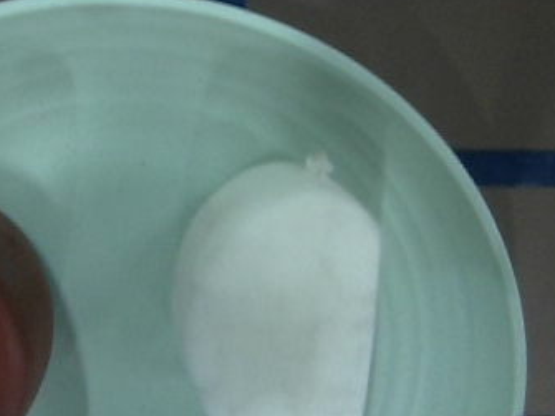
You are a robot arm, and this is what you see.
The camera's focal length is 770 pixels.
Which is the more faraway one, the spot at pixel (545,100) or the spot at pixel (131,42)? Reply in plain English. -> The spot at pixel (545,100) is farther.
Ranking the spot at pixel (411,145) and the spot at pixel (183,388) by distance from the camera, which comes out farther? Reply in plain English. -> the spot at pixel (183,388)
Between the spot at pixel (131,42) and the spot at pixel (545,100), what's the distance? Reply in plain English. -> ~0.109 m
What's the distance to the spot at pixel (259,9) from the camera position? Reply in plain English. -> Maybe 0.188 m.
